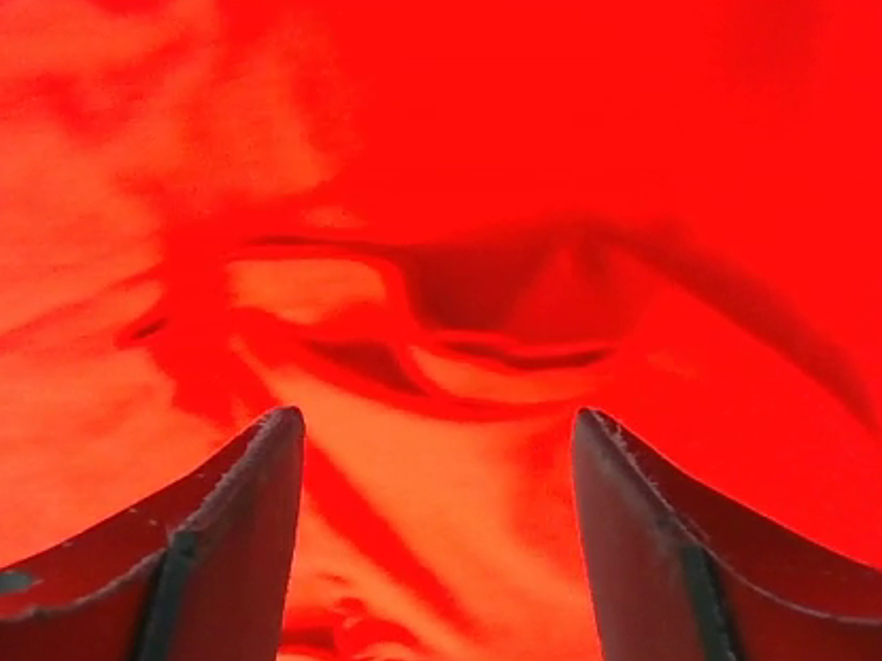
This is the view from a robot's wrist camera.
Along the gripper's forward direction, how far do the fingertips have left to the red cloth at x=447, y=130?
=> about 9.1 cm
